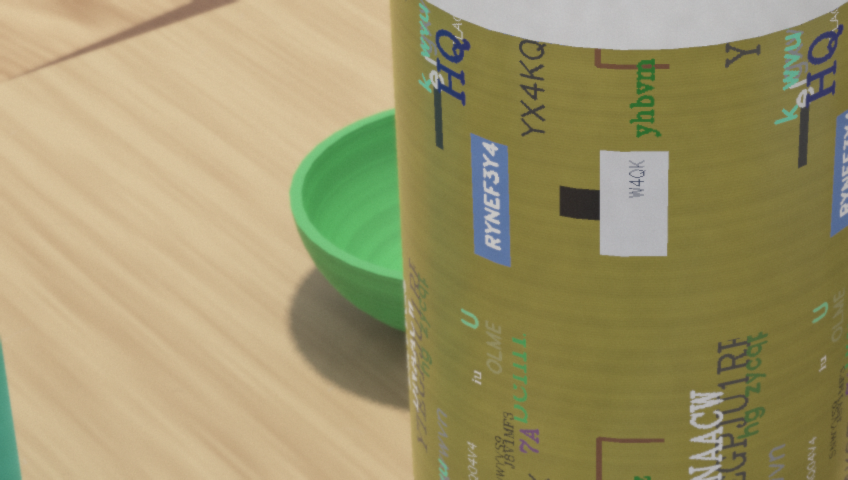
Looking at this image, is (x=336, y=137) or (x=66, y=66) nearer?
(x=336, y=137)

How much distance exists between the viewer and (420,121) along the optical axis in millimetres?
451

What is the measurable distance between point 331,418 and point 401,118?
0.15 m

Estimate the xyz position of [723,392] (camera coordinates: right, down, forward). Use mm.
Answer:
(53, 27, 454)

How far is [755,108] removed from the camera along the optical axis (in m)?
0.43

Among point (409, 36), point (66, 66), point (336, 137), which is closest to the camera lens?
point (409, 36)

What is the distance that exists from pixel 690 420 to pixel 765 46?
0.239 feet

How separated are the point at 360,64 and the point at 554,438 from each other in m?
0.30

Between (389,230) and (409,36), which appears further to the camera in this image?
(389,230)

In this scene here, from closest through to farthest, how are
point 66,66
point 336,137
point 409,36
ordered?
point 409,36 → point 336,137 → point 66,66

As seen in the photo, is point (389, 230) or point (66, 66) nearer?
point (389, 230)

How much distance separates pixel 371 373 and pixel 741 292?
0.603 ft

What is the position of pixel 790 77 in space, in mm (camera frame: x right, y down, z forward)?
(60, -27, 426)

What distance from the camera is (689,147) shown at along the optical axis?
1.400 ft

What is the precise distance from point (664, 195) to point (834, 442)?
0.07m

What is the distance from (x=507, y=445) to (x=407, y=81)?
0.07 metres

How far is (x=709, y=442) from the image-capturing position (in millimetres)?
459

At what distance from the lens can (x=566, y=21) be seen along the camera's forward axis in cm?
41.7

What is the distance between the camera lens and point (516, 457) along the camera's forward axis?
1.537 feet

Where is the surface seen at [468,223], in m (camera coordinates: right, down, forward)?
(0.008, -0.003, 0.449)

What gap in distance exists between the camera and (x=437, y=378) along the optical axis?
47.7cm

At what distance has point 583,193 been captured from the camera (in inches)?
17.04

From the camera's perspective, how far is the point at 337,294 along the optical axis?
0.64m
